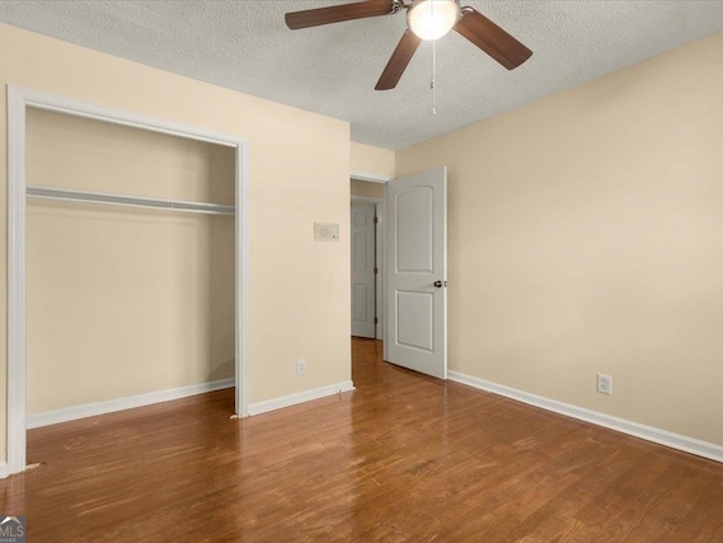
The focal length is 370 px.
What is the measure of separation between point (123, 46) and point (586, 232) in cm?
331

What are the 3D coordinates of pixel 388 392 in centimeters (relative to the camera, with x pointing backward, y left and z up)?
(-332, -23, -108)

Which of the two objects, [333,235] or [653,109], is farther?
[333,235]

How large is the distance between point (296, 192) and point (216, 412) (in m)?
1.87

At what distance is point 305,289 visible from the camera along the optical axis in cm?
313

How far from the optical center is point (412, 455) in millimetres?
2200

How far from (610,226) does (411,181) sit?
1867 mm

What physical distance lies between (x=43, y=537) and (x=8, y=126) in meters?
2.03

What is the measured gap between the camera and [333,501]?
69.7 inches

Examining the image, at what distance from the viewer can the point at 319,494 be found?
1.82 m

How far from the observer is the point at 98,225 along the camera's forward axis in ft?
9.27

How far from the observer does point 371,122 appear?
134 inches

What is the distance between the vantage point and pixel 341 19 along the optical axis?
1.57 m

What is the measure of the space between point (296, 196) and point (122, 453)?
2.14m

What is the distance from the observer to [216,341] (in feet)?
11.3

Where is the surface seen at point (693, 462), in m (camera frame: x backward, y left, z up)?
(-2.18, -1.90, -1.09)

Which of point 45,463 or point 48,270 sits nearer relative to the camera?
point 45,463

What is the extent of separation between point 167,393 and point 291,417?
1.19 m

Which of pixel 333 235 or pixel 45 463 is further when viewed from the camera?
pixel 333 235

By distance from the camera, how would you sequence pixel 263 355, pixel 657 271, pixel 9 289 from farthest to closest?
pixel 263 355
pixel 657 271
pixel 9 289

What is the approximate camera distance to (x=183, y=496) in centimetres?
179

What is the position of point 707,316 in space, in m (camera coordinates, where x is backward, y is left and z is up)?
(-2.23, -2.02, -0.26)

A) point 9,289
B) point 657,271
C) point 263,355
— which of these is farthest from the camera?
point 263,355
